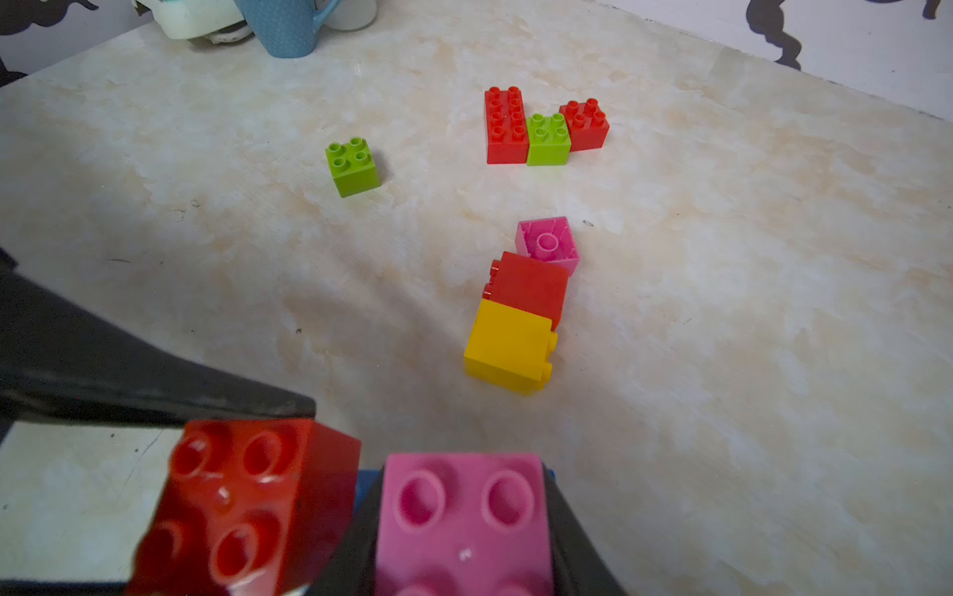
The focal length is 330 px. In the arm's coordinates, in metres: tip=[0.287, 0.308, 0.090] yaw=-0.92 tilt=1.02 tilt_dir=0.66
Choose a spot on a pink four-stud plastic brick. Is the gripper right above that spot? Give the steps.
Pink four-stud plastic brick: at (464, 536)
Spot straight below the gripper: (466, 477)
Gap right in the picture ≈ 0.000 m
Gap up in the picture ≈ -0.011 m
Picture right, in the arm's axes = (cos(yaw), sin(yaw)) = (cos(-0.92), sin(-0.92)) = (0.606, -0.796)
Picture up, in the arm's axes = (-sin(yaw), cos(yaw)) = (0.796, 0.606)
Move = gap right × picture right + gap up × picture up = 0.000 × (0.606, -0.796) + (-0.011) × (0.796, 0.606) = (-0.009, -0.007) m
Target = tip + move = (0.287, 0.308) + (-0.009, -0.007) = (0.278, 0.301) m
Distance to move = √((-0.009)² + (-0.007)²) = 0.011 m
Lined up (within 0.02 m)? 0.011 < 0.02, so yes
